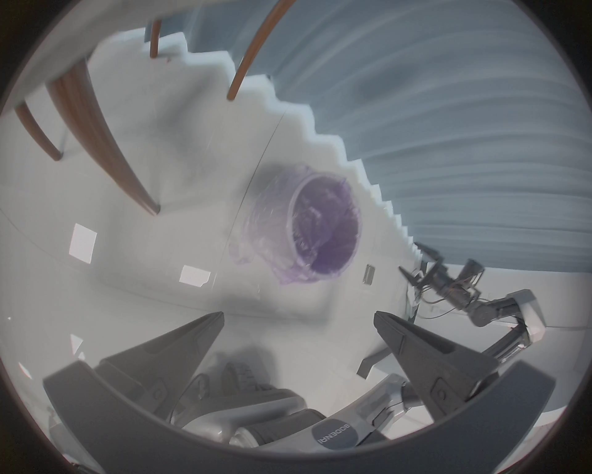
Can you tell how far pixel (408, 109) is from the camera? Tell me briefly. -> Depth: 15.2 in.
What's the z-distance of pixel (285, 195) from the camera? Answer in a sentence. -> That's 11.0 in.
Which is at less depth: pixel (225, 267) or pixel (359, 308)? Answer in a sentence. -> Pixel (225, 267) is the nearer one.
